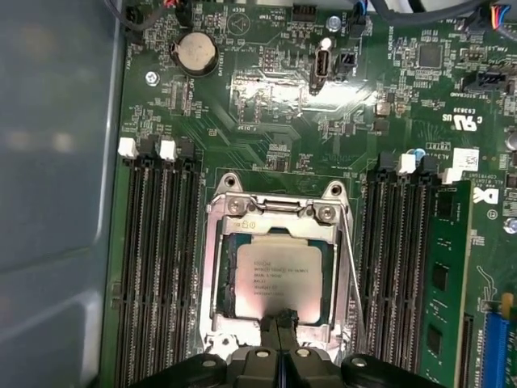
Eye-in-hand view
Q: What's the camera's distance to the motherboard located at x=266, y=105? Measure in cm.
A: Somewhere near 17.2 cm.
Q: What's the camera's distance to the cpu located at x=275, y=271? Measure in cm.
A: Somewhere near 16.2 cm.
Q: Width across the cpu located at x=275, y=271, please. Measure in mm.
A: 44 mm, roughly.
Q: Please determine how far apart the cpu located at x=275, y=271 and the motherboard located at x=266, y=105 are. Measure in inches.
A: Estimated: 3.4 in.
